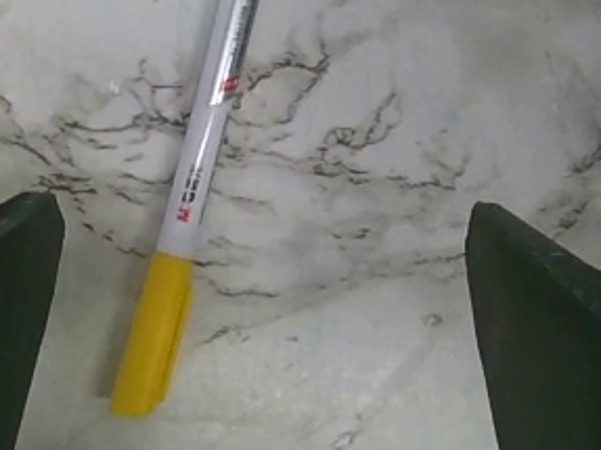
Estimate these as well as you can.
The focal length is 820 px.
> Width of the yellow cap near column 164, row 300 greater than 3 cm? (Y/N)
N
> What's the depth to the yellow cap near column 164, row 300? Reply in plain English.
Roughly 21.2 cm from the viewpoint.
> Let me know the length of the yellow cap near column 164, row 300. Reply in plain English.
I make the yellow cap near column 164, row 300 about 4.1 cm.
